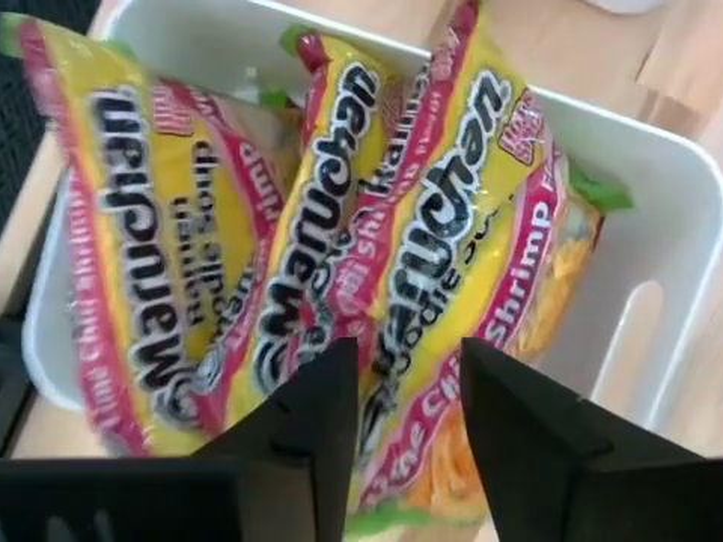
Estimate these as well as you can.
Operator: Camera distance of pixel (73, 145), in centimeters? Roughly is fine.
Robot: roughly 12 cm
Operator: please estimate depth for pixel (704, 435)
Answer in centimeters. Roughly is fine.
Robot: roughly 22 cm
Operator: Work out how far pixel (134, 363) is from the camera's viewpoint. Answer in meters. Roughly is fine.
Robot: roughly 0.12 m
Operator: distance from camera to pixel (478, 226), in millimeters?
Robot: roughly 117 mm
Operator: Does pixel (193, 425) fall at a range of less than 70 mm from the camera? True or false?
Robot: false
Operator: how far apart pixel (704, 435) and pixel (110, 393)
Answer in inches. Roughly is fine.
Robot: roughly 10 in
